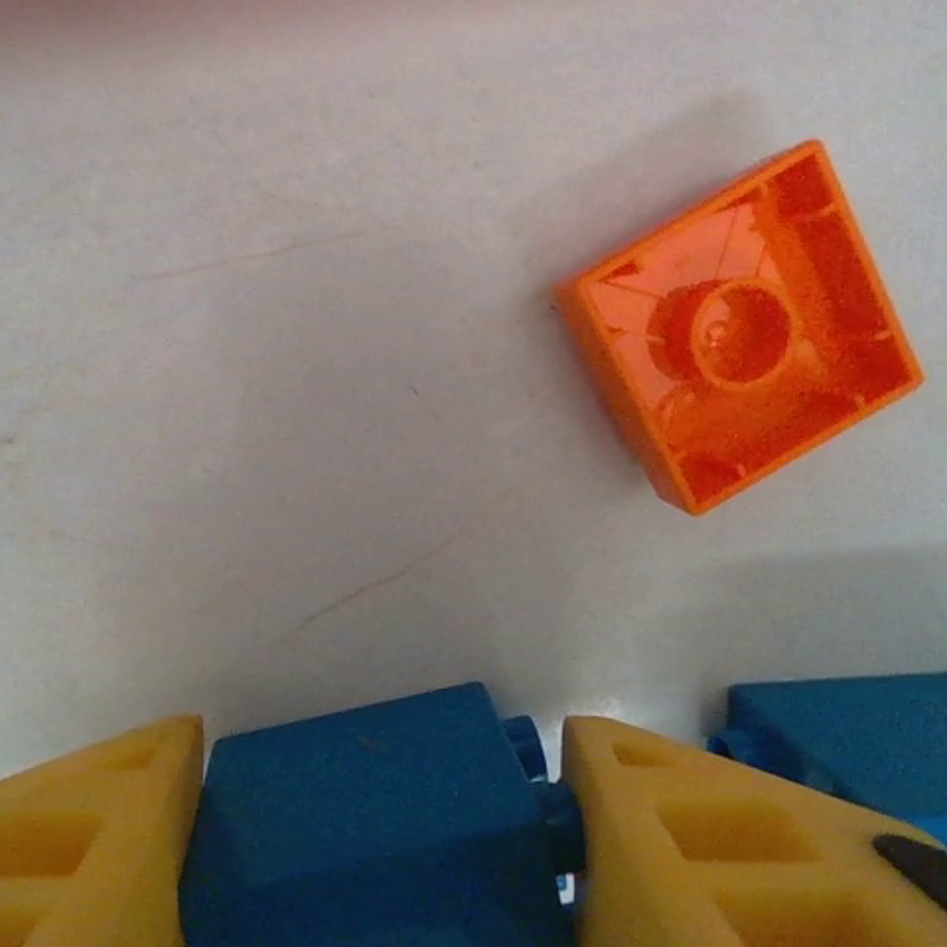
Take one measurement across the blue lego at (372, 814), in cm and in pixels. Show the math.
Physical size ~ 4.1 cm
Opposite edges: (200, 814), (577, 814)
Apparent size = 577 - 200 = 377 px
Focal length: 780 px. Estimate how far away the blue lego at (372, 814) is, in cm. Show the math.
Distance = focal length * physical size / apparent size = 780 * 4.1 / 377 = 8.5 cm
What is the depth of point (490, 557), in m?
0.104
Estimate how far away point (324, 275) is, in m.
0.096
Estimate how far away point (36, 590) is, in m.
0.101
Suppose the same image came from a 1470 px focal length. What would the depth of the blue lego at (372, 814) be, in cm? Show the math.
Distance = focal length * physical size / apparent size = 1470 * 4.1 / 377 = 16.0 cm
